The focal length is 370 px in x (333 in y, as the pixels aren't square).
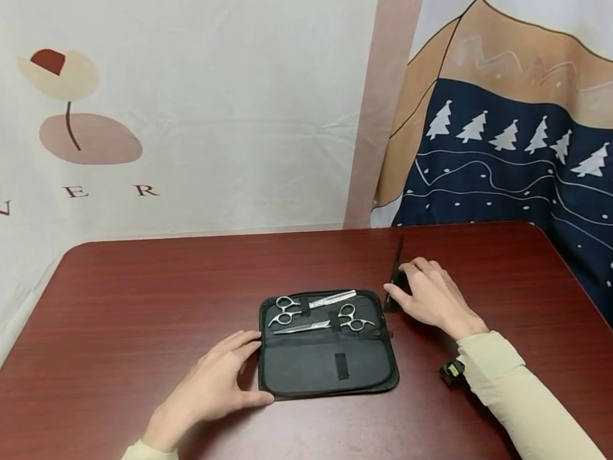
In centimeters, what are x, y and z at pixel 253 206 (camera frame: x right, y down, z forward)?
(-10.1, -5.1, 71.1)

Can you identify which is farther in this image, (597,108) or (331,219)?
(331,219)

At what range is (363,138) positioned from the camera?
23.29 inches

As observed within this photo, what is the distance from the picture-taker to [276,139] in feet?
1.913

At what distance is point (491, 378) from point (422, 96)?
447 mm

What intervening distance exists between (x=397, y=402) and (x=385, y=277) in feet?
0.786

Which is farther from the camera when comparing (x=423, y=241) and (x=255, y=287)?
(x=423, y=241)

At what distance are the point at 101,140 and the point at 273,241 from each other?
1.217 feet

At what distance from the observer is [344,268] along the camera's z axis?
71.6cm

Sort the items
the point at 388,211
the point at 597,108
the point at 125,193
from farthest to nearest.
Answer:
the point at 388,211 > the point at 125,193 > the point at 597,108

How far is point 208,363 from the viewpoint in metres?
0.500

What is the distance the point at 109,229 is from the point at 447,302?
25.98 inches

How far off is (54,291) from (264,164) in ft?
1.559

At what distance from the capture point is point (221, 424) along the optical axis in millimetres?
533

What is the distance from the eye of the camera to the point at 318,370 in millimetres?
565

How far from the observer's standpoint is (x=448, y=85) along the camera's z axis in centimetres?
55.2

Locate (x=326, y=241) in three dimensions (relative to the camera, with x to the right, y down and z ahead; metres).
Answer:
(0.043, 0.027, 0.782)

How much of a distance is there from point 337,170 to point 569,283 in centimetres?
48.7

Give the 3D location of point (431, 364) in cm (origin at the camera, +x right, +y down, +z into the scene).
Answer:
(19.7, 23.5, 57.4)

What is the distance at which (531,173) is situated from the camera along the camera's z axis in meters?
0.675

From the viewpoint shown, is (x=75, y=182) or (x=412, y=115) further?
(x=75, y=182)

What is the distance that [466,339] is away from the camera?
0.495 m

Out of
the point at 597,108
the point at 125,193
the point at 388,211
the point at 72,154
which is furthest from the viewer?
the point at 388,211
